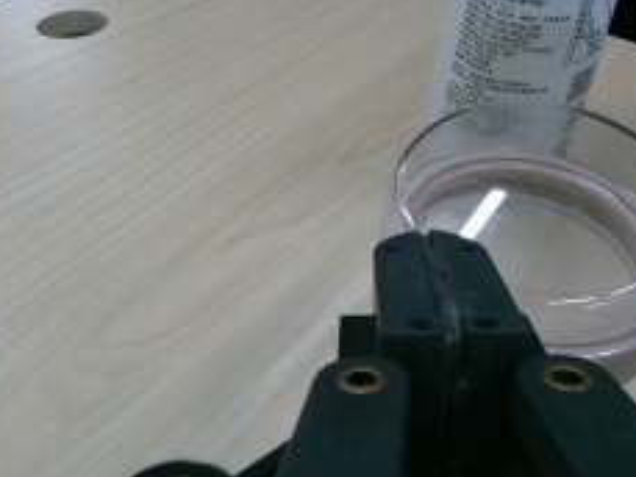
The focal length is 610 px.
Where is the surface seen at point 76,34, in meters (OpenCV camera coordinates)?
(-0.171, -0.146, 0.449)

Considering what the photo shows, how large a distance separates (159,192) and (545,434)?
27.9 centimetres

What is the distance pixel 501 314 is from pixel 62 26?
0.460m

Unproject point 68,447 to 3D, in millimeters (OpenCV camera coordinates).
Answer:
(-85, 72, 216)

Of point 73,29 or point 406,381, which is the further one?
point 73,29

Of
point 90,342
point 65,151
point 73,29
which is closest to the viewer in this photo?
point 90,342

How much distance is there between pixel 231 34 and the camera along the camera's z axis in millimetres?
453

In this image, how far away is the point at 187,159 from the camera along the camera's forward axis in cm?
33.8

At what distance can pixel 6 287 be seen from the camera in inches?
10.68

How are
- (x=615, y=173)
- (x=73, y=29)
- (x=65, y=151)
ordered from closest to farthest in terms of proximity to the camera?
(x=615, y=173) < (x=65, y=151) < (x=73, y=29)

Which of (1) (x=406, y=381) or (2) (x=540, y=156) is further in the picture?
(2) (x=540, y=156)

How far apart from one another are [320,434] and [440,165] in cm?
12.3

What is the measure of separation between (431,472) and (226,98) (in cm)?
33.5

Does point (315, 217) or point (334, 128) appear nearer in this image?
point (315, 217)

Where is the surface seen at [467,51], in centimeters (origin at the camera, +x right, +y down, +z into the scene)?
(6.2, -7.7, 24.4)

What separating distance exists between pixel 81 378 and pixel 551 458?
0.692 ft

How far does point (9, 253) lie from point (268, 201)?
11.9 centimetres

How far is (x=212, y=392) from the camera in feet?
0.758

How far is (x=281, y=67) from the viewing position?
0.417 meters

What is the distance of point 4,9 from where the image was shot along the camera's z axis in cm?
47.6

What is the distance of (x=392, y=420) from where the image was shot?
0.065m

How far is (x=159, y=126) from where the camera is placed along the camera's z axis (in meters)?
0.362

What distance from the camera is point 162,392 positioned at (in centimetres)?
23.2
